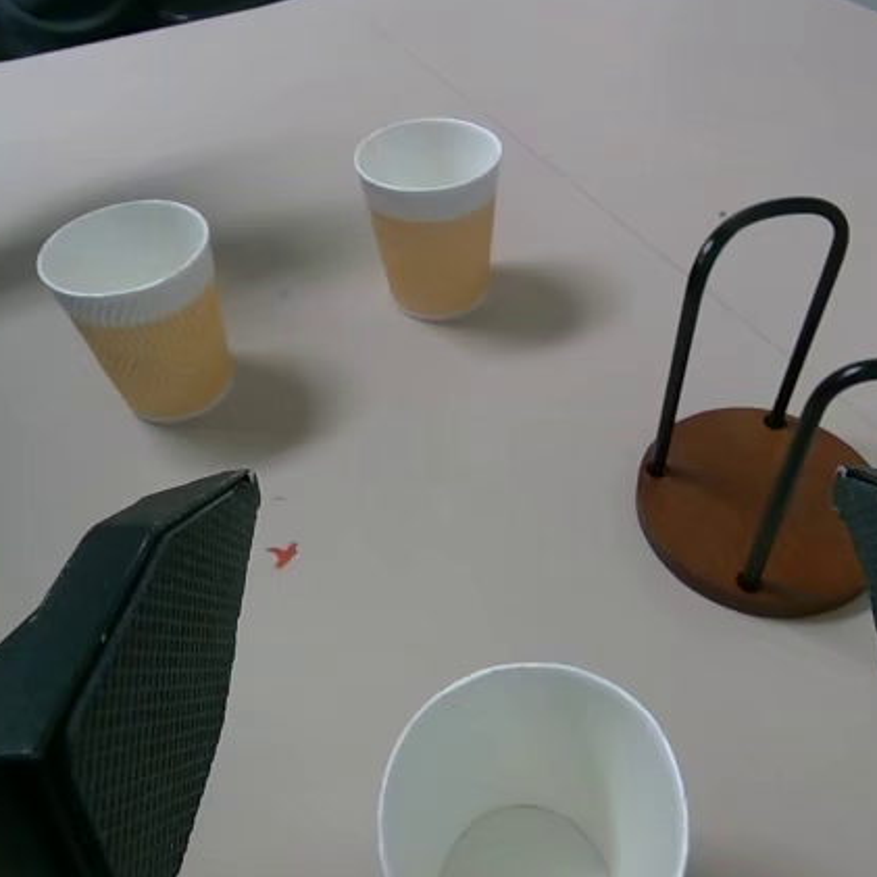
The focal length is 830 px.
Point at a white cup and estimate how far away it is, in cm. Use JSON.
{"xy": [534, 786], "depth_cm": 25.1}
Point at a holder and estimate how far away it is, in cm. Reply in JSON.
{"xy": [732, 478], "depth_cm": 34.2}
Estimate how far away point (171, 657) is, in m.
0.074
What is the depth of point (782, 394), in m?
0.355
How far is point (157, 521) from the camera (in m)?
0.078
